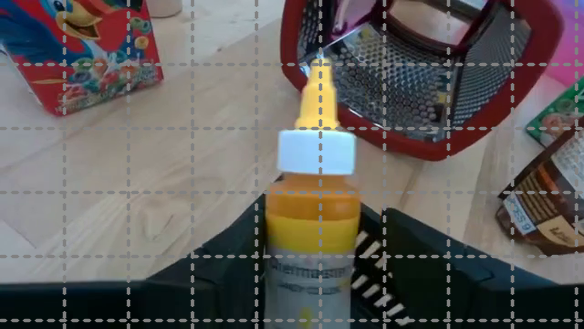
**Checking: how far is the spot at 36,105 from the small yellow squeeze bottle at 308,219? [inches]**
7.6

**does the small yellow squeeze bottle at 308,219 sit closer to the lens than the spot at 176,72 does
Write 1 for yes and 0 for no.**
1

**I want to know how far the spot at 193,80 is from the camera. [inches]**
8.7

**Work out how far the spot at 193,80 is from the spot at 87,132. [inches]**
3.2

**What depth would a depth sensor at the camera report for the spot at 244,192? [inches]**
6.9

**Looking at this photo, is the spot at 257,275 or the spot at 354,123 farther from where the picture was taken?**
spot at 354,123

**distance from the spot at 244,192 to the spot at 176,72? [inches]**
4.5

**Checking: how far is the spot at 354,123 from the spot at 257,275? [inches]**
6.3

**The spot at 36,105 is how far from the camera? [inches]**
7.0

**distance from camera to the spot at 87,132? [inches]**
6.9

